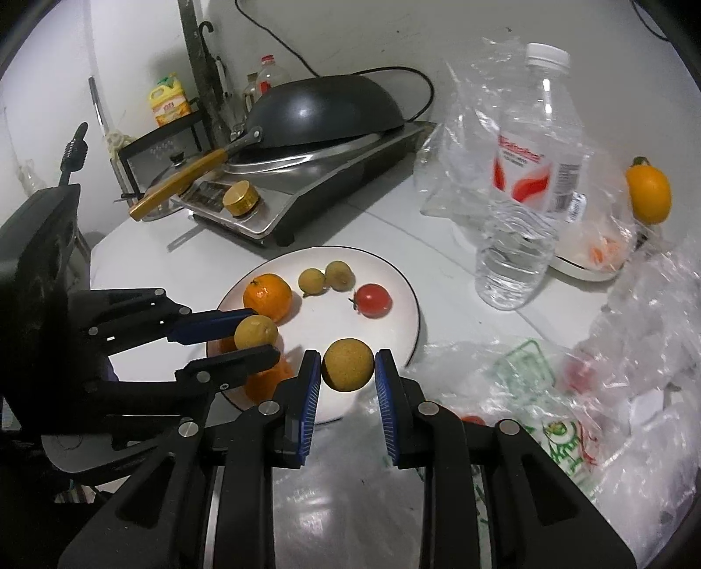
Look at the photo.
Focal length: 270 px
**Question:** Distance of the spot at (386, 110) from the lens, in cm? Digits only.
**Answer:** 37.2

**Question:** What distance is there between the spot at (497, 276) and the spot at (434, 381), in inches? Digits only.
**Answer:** 4.6

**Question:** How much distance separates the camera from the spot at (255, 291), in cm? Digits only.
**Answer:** 21.9

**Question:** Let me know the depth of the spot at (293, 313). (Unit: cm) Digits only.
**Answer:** 24.3

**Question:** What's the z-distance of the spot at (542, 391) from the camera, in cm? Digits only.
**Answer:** 14.6

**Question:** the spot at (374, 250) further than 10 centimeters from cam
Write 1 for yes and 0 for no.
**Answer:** 1

